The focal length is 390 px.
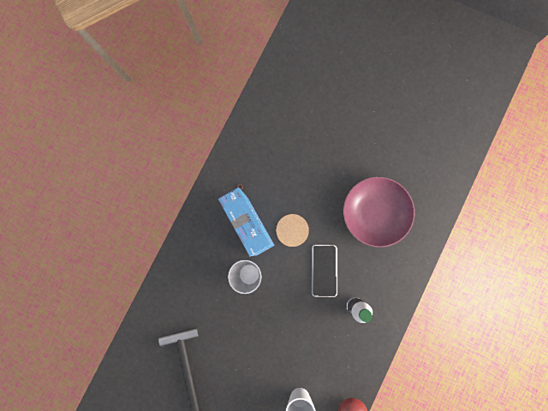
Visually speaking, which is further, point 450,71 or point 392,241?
point 450,71

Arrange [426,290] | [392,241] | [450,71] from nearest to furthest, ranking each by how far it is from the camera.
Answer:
[392,241], [450,71], [426,290]

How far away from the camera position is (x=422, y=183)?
3.666 ft

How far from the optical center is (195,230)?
113.3 centimetres

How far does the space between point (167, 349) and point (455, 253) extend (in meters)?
1.24

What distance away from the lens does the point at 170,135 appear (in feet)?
5.91

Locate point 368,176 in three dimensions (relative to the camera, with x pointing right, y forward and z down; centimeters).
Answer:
(27.3, 112.7, -8.3)

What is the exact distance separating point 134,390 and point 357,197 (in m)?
0.83

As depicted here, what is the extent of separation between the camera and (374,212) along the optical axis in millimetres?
1111

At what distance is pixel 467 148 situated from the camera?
1.12 metres

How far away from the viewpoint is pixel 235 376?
108.2 cm

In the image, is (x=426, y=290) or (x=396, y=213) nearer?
(x=396, y=213)

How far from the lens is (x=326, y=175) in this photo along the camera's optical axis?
113.3 cm

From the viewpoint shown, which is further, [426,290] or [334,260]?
[426,290]

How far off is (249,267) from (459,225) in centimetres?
105.2

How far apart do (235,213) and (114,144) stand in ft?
3.71

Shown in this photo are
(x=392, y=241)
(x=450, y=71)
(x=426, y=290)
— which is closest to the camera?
(x=392, y=241)

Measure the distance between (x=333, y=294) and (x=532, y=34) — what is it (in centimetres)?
96.1

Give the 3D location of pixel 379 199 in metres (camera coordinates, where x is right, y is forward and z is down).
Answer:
(0.301, 1.114, -0.016)

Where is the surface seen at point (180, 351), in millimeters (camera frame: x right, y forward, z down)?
(-257, 1072, 400)

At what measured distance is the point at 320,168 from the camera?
3.729 ft

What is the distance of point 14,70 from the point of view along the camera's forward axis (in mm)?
1875

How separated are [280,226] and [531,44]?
35.87 inches
